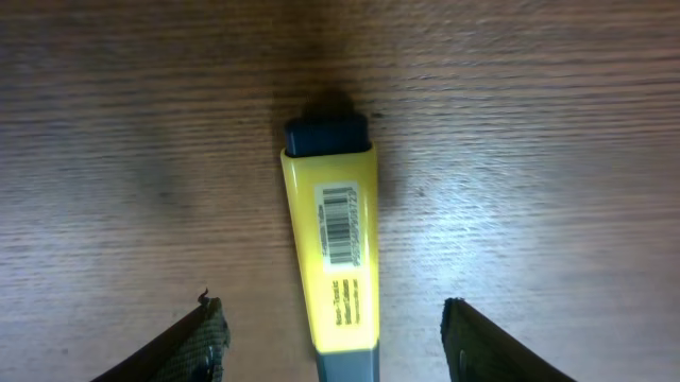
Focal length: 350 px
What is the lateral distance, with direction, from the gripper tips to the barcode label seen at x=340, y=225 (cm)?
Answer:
0.1 centimetres right.
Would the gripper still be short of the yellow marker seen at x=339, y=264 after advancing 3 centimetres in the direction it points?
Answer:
No.
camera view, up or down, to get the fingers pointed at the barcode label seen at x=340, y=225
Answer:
Up.
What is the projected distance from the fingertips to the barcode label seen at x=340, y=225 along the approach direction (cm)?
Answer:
1.4 centimetres.
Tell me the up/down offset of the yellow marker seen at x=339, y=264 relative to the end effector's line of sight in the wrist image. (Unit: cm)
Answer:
0.6 centimetres up.
